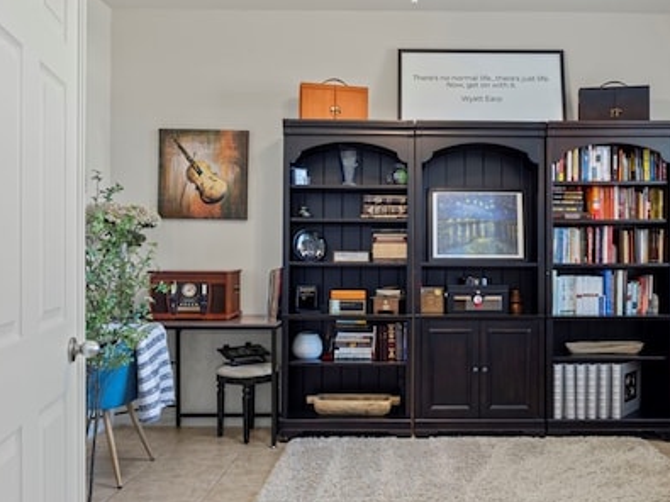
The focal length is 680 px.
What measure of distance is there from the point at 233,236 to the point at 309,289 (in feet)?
2.25

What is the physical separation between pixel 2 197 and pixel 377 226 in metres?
3.37

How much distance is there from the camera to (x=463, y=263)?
14.3ft

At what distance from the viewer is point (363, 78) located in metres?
4.72

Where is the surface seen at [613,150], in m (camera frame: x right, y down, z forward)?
(1.83, -0.67, 4.30)

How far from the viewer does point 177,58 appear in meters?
4.84

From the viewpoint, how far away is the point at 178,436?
455 cm

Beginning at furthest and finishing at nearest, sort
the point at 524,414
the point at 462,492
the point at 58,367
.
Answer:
the point at 524,414 → the point at 462,492 → the point at 58,367

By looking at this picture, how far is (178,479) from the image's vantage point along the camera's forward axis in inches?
146

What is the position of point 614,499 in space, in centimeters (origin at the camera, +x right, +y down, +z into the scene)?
(131, 117, 307)

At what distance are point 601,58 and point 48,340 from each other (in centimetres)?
412

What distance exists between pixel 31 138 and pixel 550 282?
132 inches

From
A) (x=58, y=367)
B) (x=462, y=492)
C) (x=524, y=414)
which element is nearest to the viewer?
(x=58, y=367)

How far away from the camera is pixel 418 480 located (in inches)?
136

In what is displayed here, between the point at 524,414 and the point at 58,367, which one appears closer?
the point at 58,367

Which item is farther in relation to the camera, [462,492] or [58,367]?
[462,492]

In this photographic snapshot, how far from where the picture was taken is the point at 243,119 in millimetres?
4799

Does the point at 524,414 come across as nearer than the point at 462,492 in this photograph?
No

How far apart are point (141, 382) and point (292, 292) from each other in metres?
1.24

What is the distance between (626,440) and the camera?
4029mm

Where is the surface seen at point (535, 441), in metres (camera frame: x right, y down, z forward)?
(1.23, 1.17, 4.06)

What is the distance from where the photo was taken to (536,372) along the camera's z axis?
13.8 feet

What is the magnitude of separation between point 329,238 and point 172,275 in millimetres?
1053
